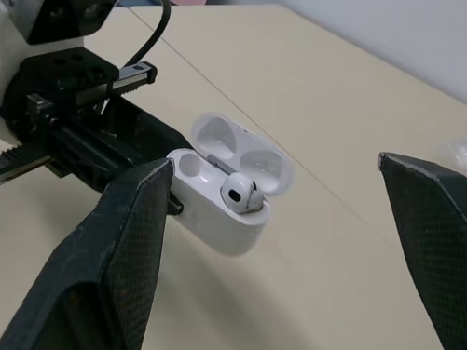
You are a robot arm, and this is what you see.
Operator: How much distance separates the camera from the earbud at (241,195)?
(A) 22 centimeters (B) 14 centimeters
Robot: B
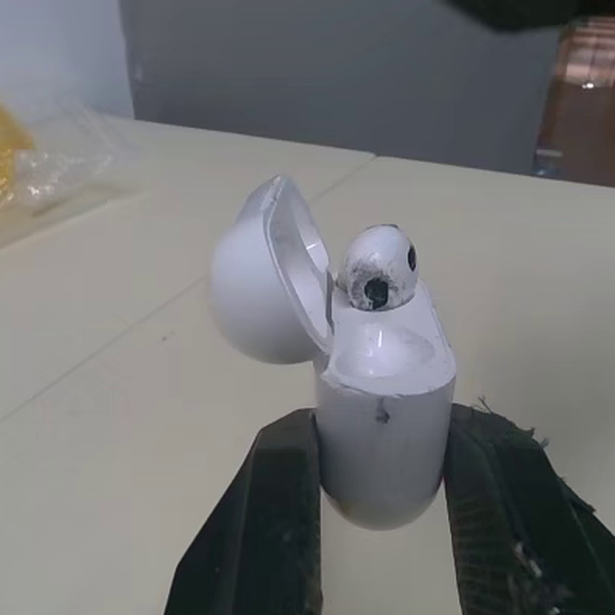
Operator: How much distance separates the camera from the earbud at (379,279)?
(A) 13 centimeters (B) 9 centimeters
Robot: B
